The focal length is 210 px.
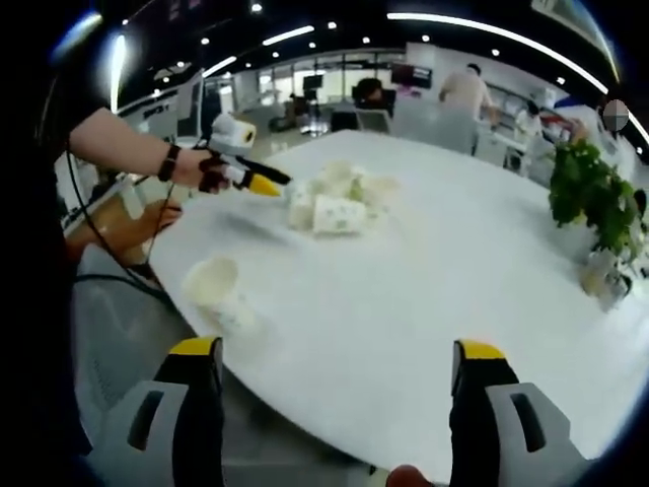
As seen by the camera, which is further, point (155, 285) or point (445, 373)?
point (155, 285)

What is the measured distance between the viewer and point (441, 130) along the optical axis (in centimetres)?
91.7

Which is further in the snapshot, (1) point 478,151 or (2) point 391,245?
(1) point 478,151

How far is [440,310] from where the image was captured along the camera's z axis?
0.845 feet

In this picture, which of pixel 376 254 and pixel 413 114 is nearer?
pixel 376 254

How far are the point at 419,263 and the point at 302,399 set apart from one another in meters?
0.260

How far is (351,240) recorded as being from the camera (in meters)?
0.375

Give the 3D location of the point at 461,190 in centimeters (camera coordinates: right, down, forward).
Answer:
(38.3, -16.9, 54.8)

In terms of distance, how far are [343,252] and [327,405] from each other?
9.27 inches

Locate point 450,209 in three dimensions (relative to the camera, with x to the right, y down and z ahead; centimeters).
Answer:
(28.0, -8.9, 45.8)

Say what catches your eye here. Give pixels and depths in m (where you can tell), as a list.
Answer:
- lone upright cup [213, 289]: 0.221 m
- round white table [425, 294]: 0.281 m
- potted plant [587, 199]

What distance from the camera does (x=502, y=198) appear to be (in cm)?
52.9

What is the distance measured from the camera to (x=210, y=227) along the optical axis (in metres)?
0.423

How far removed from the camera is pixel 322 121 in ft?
14.641

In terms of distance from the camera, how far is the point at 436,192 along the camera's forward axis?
0.529 meters

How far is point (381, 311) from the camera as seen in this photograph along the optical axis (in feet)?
0.867

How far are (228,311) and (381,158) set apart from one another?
28.29 inches

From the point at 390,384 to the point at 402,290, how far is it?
0.134 meters
